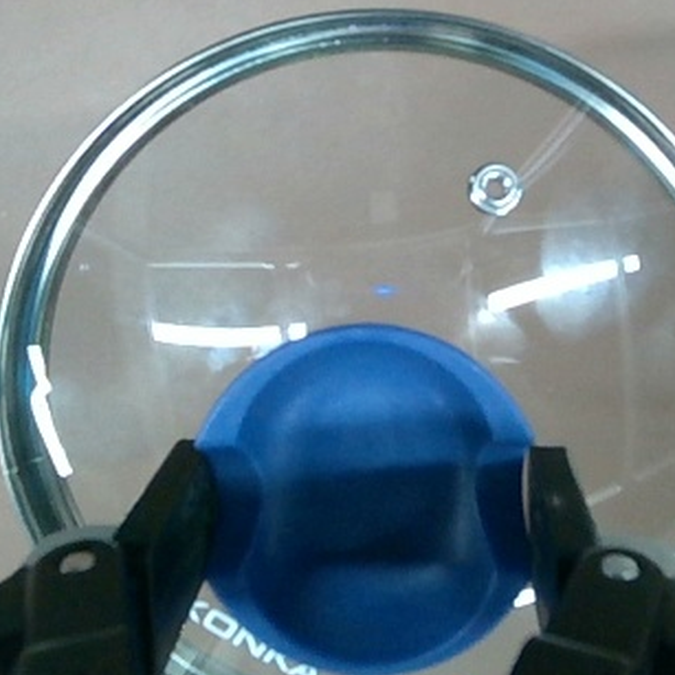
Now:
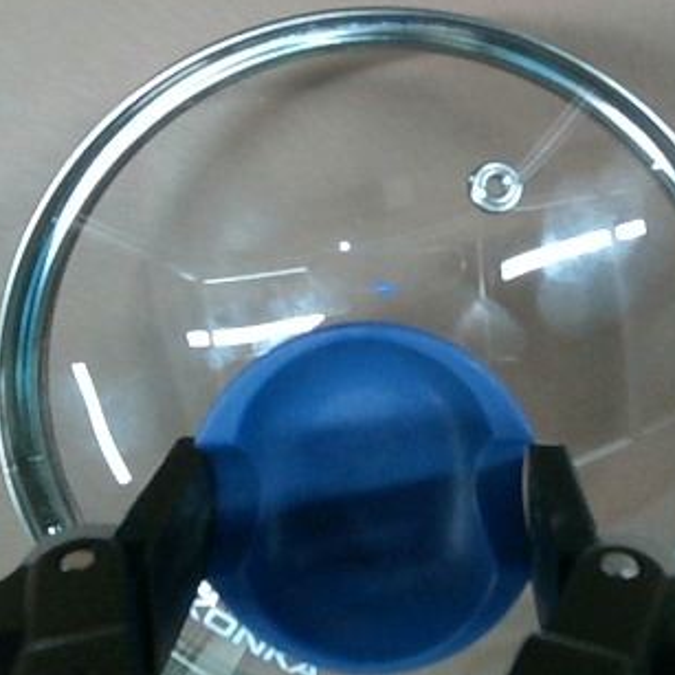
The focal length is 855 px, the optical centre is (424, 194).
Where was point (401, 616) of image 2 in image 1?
moved
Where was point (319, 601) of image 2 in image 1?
moved
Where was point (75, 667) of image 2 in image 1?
on the gripper
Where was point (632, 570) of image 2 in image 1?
on the gripper
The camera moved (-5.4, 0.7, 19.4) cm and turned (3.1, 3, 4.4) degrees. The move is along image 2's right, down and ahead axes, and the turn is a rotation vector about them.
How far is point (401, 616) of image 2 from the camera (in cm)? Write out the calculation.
In image 1: it moved, so can't triangulate
Depth by eye: about 13.7 cm
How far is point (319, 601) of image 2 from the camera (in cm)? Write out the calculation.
In image 1: it moved, so can't triangulate
Depth by eye: about 13.8 cm
